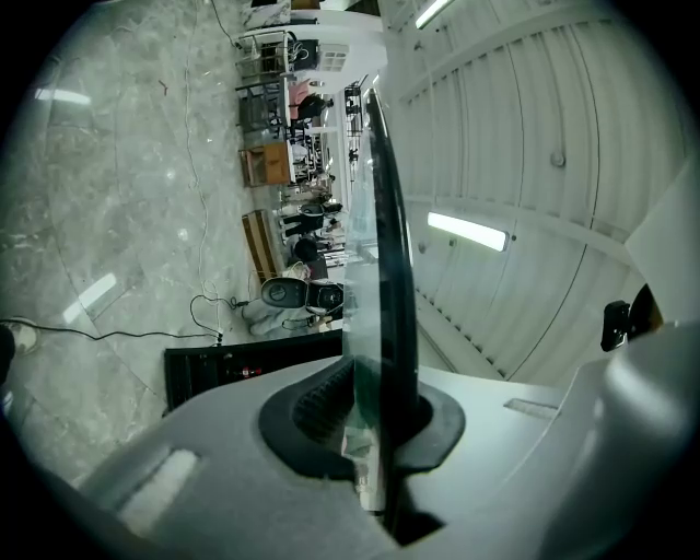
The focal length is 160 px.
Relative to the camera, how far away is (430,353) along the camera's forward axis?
7.453ft

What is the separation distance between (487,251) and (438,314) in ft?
4.640

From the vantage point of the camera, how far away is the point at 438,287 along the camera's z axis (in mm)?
2617

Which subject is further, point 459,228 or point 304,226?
point 304,226

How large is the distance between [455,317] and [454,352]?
55.4 cm

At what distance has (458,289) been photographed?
213.8 cm

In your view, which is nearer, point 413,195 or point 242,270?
point 242,270

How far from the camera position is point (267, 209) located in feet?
8.204

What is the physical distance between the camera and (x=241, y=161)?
1.858 meters

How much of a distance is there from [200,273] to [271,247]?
1584 millimetres

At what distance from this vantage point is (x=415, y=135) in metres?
2.178

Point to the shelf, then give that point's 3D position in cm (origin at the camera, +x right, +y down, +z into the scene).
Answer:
(265, 165), at (-123.5, -158.6, 194.3)

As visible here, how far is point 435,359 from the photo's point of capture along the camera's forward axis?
2170mm

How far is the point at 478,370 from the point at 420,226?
243.6 cm

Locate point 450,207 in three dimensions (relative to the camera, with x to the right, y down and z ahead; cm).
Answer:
(135.6, -94.8, 197.1)

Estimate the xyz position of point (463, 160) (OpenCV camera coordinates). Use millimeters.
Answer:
(1374, -1427, 1543)

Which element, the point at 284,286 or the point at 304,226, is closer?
the point at 284,286

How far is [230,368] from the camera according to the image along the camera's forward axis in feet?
2.279
